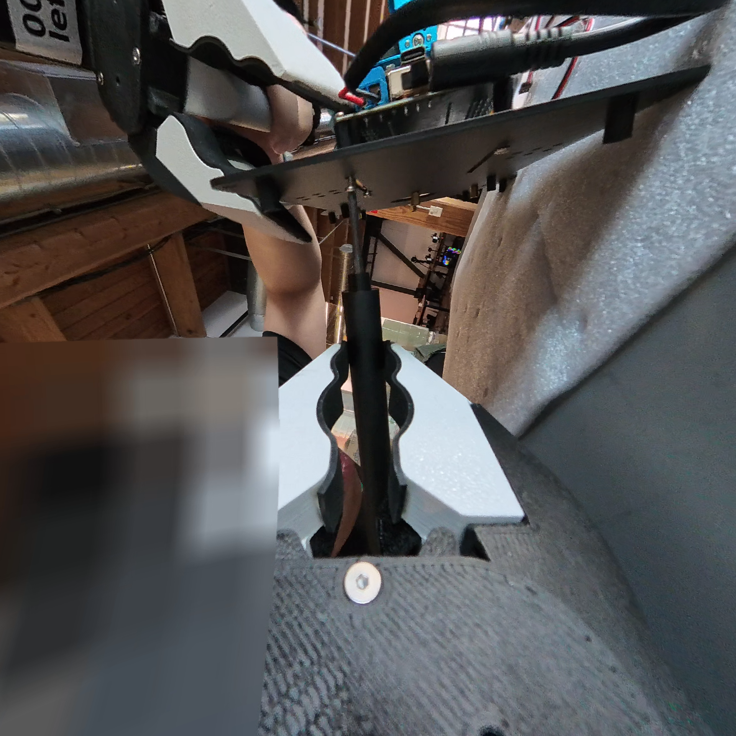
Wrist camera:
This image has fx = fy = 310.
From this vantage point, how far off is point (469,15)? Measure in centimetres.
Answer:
About 7.5 cm.
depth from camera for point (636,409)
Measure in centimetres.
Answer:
About 6.9 cm.
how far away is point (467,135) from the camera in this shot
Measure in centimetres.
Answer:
About 9.0 cm.
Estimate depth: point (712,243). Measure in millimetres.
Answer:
About 58 mm.
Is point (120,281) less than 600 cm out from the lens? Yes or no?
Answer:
Yes.
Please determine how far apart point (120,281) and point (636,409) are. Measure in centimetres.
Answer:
About 332.6 cm.
